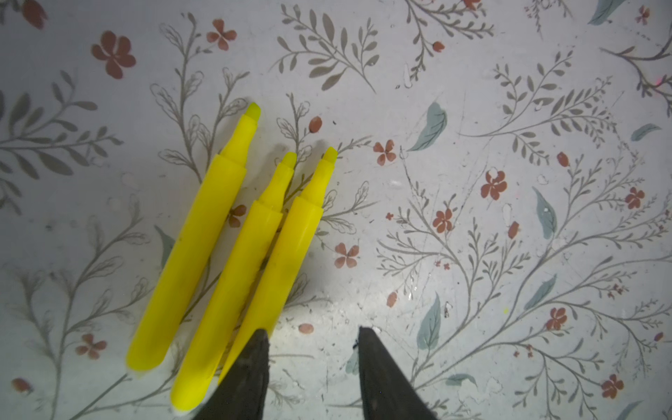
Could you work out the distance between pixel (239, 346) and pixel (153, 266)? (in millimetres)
The distance is about 52 mm.
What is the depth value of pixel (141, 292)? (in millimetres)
It's 107 mm away.
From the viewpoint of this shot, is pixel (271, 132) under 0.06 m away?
No
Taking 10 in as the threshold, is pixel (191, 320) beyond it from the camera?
No
